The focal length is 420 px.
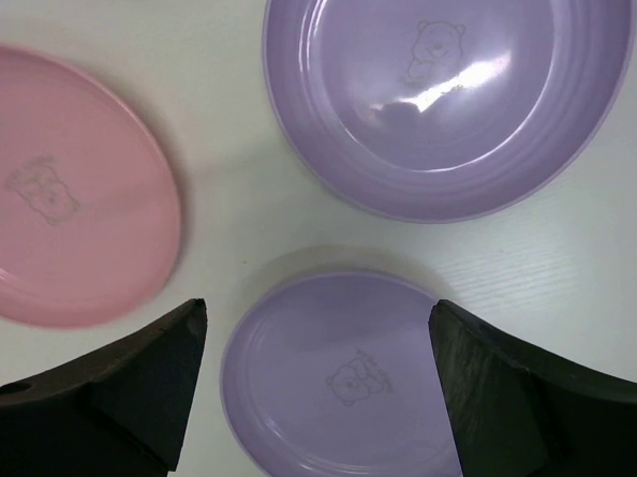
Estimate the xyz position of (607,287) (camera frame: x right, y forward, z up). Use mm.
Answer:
(190, 271, -32)

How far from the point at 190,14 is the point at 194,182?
10.6 cm

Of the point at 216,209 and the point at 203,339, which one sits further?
the point at 216,209

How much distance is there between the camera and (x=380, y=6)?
25.0cm

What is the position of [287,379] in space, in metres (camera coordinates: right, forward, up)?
(-0.023, 0.322, -0.109)

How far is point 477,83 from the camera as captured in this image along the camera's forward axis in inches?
9.92

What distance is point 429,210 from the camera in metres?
0.27

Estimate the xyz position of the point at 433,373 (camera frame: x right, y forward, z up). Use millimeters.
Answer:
(84, 303, -99)

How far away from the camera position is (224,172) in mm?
290

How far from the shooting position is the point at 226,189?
292 millimetres

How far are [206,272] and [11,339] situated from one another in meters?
0.20

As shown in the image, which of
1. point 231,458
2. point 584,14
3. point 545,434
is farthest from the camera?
point 231,458

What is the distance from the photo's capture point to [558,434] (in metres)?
0.07

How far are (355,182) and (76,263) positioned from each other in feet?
0.74

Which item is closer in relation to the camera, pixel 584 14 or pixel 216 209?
pixel 584 14

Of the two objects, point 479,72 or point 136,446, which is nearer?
point 136,446

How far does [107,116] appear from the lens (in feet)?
0.96

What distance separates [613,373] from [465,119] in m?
0.20

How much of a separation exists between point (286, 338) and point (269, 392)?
0.168 feet

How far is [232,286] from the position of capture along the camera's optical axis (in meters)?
0.31

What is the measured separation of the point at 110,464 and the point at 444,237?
23.8 centimetres

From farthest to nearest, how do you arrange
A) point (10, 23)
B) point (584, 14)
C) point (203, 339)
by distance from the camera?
point (10, 23) → point (584, 14) → point (203, 339)

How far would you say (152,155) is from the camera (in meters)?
0.29
